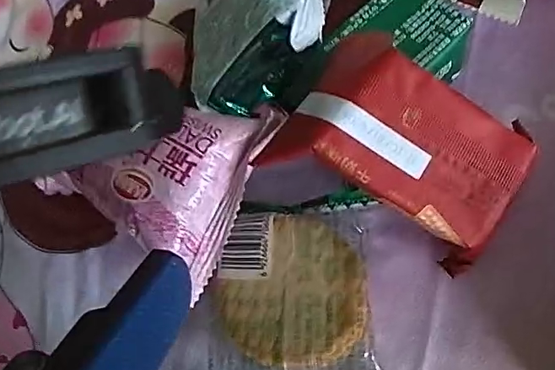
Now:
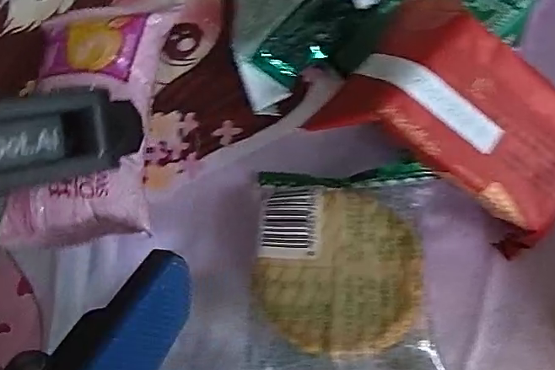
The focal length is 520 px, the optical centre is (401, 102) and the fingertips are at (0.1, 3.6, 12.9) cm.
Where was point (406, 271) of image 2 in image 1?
[349, 289]
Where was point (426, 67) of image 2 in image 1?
[354, 102]
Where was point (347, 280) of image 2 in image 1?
[296, 298]
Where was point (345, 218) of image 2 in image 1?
[294, 241]
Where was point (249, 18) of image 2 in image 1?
[204, 64]
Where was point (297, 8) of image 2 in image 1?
[242, 53]
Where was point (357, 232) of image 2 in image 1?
[305, 254]
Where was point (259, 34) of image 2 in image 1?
[212, 79]
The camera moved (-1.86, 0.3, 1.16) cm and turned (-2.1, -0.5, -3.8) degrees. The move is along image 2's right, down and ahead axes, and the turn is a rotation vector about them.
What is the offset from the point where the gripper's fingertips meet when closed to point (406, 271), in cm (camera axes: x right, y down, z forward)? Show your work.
Same point in image 1: (349, 289)
Lens distortion: small
Corrected for the turn = (349, 289) rotated by (2.1, 0.5, 3.8) degrees = (343, 264)
Shift in x = 343 - 406 = -63 px
Pixels from centre = 343 - 401 = -58 px
Depth = (focal length * move right - pixels from centre * move ahead) / shift = (520 * (-1.86) - (-58) * 1.16) / (-63) = (-967.2 - (-67.28)) / (-63) = -899.92 / (-63) = 14.3 cm
Right of the camera ~ 0.1 cm
Down from the camera ~ 4.8 cm
From the fingertips = (right, down, depth) - fingertips = (0.1, 4.8, 14.3) - (0.1, 3.6, 12.9) = (0.0, 1.2, 1.4) cm
If I closed now, would that point be between the fingertips? maybe
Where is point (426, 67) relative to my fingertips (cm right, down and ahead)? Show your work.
Same point in image 1: (354, 102)
Lens distortion: small
Corrected for the turn = (354, 102) rotated by (2.1, 0.5, 3.8) degrees = (359, 80)
Shift in x = 359 - 426 = -67 px
Pixels from centre = 359 - 401 = -42 px
Depth = (focal length * move right - pixels from centre * move ahead) / shift = (520 * (-1.86) - (-42) * 1.16) / (-67) = (-967.2 - (-48.72)) / (-67) = -918.48 / (-67) = 13.7 cm
Right of the camera = (x - centre x) * depth / focal length = (426 - 401) * 13.7 / 520 = 0.7 cm
Down from the camera = (y - centre y) * depth / focal length = (67 - 102) * 13.7 / 520 = -0.9 cm
From the fingertips = (right, down, depth) - fingertips = (0.7, -0.9, 13.7) - (0.1, 3.6, 12.9) = (0.6, -4.5, 0.8) cm
If I closed now, would that point be between the fingertips? no
